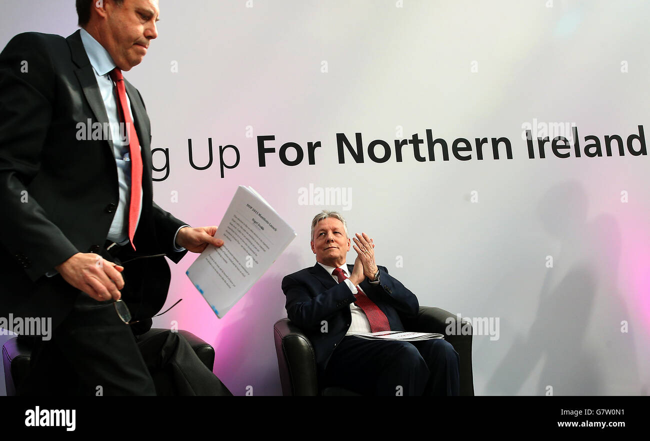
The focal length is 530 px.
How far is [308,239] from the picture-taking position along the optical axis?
3.55 m

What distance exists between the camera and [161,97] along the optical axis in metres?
3.42

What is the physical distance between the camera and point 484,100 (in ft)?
12.1

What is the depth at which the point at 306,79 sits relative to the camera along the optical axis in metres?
3.58

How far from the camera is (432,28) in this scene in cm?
370

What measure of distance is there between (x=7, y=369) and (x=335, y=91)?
249 cm

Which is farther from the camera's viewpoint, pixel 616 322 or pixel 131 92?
pixel 616 322

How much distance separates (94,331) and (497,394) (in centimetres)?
295

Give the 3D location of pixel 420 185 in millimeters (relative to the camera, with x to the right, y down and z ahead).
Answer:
(653, -242, 3631)

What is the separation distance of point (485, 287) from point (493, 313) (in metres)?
0.19

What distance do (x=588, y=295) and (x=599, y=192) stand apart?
733mm

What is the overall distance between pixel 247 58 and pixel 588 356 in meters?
3.08

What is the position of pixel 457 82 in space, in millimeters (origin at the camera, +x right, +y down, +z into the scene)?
(925, -967, 3703)

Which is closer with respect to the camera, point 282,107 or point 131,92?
point 131,92

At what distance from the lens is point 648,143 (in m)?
3.78

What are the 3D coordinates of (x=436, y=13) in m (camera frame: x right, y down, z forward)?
(0.78, -1.45, 3.71)

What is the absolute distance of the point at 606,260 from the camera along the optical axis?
145 inches

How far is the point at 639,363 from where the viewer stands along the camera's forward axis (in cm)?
366

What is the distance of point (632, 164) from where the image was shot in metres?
3.77

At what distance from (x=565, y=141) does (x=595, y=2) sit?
41.7 inches
